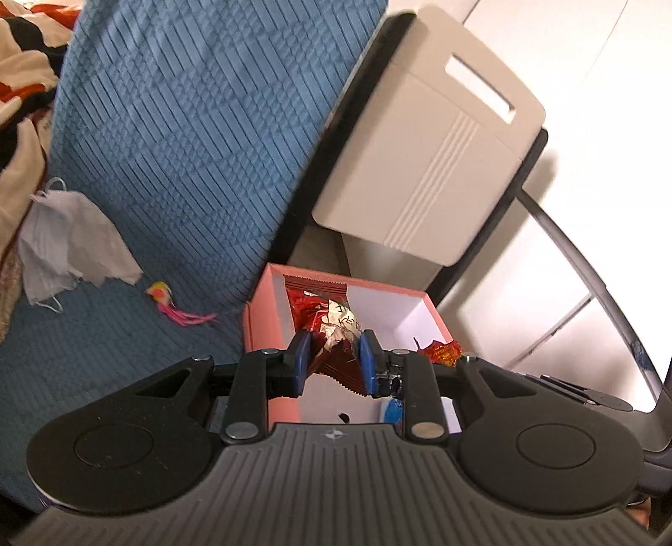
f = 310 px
> From where this photo was taken, how far away is the white face mask seen at (72, 248)?
A: 33.5 centimetres B: 16.9 centimetres
A
> does the camera sit more than 30 centimetres from the blue wrapper seen at (393, 410)
A: No B: Yes
B
> Camera-to-dark red snack packet seen at (332, 324) range?
A: 10.3 centimetres B: 6.9 centimetres C: 15.4 centimetres
C
> From where this photo was taken, how far away is the pink box seen at (261, 332)?
A: 21.4 centimetres B: 39.5 centimetres
B
> the depth at the blue quilted cover seen at (189, 126)?
A: 31.7 centimetres B: 281.4 centimetres C: 65.7 centimetres D: 136.0 centimetres
A
> Can you tell if the point at (440, 241) is closer to the camera than the point at (327, 190)?
A: No B: Yes
A
> Can you tell if the point at (165, 298) is more than 80 centimetres away from the camera?
A: Yes B: No
B
